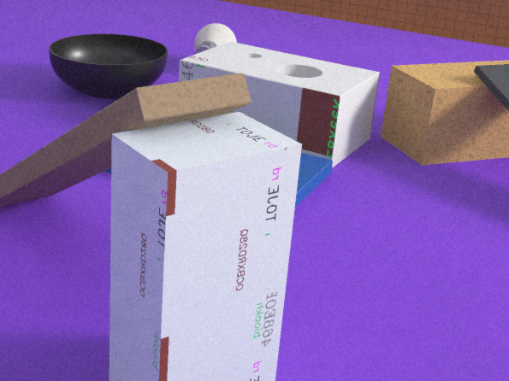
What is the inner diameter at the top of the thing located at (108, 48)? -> 83 mm
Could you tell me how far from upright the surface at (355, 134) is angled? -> 0 degrees
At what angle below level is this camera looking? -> 25 degrees
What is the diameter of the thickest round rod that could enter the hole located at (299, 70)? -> 29 mm
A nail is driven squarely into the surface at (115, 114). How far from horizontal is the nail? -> 0 degrees
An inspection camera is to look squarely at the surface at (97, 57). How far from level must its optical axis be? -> 34 degrees
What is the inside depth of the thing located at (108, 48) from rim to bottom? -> 28 mm
